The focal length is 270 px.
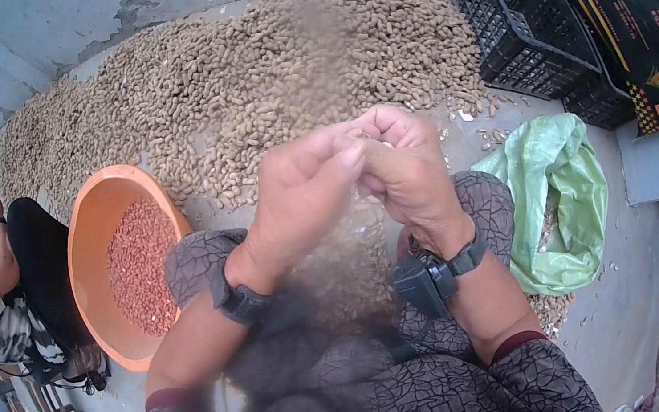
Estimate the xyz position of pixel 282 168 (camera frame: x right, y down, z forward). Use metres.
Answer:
(-0.031, -0.025, 0.176)

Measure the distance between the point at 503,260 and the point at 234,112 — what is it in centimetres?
69.8

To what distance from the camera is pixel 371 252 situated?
2.089ft

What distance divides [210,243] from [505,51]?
0.769 meters

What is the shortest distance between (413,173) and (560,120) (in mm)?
529

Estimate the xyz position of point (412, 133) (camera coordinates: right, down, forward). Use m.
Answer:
(0.062, -0.055, 0.196)

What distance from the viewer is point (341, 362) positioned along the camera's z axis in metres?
0.303

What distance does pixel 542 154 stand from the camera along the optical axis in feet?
1.364

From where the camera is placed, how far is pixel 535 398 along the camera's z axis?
6.73 inches

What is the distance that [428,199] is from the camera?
18.5 cm

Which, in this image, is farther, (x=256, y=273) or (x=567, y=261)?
(x=567, y=261)

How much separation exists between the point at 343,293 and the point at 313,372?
310 millimetres

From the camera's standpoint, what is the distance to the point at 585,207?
0.442 meters

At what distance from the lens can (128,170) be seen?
51.4cm

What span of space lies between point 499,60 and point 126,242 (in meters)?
1.161

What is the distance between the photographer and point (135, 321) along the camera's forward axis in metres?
0.600

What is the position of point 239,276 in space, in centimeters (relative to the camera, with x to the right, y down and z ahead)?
(-6.6, 5.1, 18.9)

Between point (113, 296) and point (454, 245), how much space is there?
0.913 m

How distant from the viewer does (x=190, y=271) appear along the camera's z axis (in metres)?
0.242
